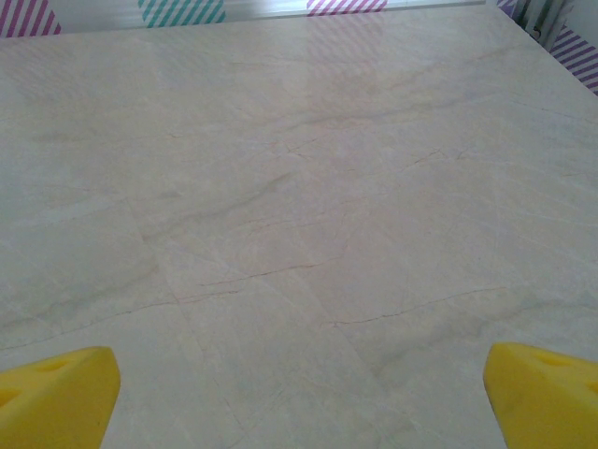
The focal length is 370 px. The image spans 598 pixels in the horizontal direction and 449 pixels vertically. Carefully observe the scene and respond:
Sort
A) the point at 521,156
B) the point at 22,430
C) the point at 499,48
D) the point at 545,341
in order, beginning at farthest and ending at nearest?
the point at 499,48, the point at 521,156, the point at 545,341, the point at 22,430

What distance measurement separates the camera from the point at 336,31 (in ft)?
1.194

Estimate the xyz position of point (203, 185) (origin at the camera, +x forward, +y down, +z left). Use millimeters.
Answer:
(229, -25, 57)

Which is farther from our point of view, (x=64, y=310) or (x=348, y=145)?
(x=348, y=145)

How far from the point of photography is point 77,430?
78 millimetres

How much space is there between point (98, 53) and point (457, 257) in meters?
0.366

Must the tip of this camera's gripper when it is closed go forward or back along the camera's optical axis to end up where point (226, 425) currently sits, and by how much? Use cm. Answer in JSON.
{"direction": "forward", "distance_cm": 5.0}

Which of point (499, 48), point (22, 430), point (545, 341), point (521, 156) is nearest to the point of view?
point (22, 430)

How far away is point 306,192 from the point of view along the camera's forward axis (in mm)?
222

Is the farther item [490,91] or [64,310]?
[490,91]

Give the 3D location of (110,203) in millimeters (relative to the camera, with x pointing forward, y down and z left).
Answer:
(222, -14, 112)

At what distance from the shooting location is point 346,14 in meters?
0.390

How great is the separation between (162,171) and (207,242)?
71 mm

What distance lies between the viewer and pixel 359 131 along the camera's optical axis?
259 mm

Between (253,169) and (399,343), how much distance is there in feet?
0.450

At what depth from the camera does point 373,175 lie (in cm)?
23.0

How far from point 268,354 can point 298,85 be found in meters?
0.222

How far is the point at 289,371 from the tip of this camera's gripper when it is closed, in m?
0.068

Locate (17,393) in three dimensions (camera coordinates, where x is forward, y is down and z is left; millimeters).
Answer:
(69, 32, 53)

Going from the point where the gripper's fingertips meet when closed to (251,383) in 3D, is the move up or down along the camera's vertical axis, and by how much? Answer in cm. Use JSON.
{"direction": "down", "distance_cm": 3.0}

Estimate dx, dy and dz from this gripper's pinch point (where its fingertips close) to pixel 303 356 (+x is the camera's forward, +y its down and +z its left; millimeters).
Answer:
(66, 22, -2)

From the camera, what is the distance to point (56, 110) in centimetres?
29.1

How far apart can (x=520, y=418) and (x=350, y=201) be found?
0.149 metres

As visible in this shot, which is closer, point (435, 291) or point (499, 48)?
point (435, 291)

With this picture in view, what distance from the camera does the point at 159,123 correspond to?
27.4cm

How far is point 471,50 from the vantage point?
33.0 cm

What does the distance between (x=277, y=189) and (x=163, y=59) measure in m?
0.208
